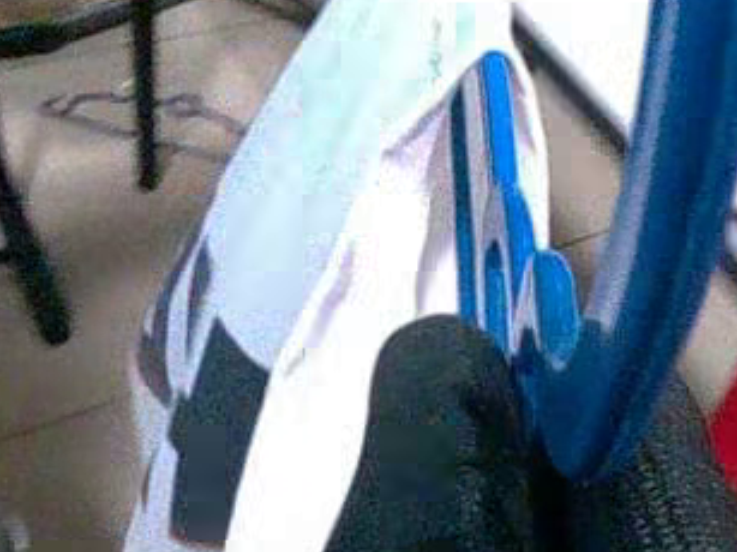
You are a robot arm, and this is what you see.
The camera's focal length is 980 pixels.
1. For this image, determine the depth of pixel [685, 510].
Approximately 6.1 centimetres.
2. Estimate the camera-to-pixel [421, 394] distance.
Approximately 7.4 centimetres.
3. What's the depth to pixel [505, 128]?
Close to 13.6 centimetres.
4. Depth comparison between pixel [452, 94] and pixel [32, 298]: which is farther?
Pixel [32, 298] is more distant.
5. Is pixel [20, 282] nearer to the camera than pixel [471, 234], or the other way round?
Pixel [471, 234], it seems.
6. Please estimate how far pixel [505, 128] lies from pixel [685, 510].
It comes to 8.4 centimetres.
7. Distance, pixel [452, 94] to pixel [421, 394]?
About 8.4 centimetres.
